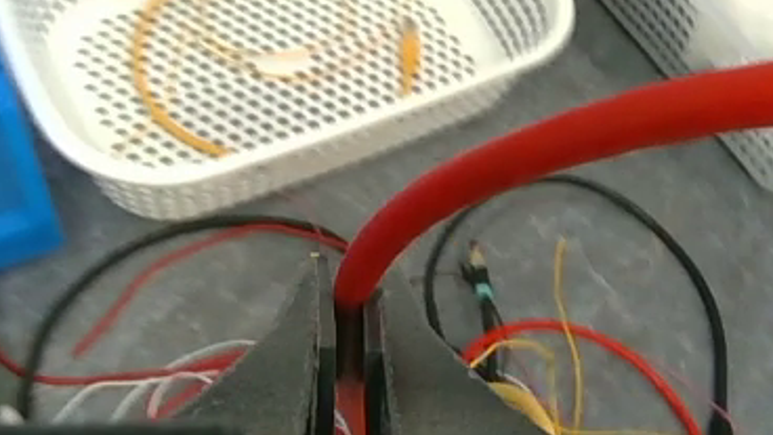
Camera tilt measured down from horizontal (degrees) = 57
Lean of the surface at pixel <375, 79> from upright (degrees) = 88
